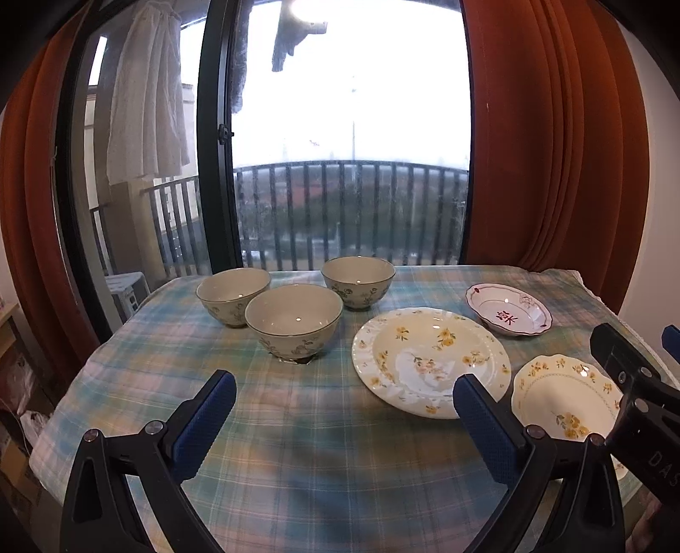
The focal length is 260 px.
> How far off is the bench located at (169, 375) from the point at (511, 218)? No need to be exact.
about 78 cm
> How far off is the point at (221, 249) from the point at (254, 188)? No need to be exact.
about 20 cm
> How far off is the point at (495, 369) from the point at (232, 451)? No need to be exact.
about 31 cm
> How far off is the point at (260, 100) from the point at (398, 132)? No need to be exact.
about 39 cm
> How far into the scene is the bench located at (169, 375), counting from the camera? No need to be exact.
about 29 cm
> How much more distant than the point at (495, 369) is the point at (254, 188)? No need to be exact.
about 41 cm
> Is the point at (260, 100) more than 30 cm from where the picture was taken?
yes
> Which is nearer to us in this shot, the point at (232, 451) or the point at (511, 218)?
the point at (232, 451)
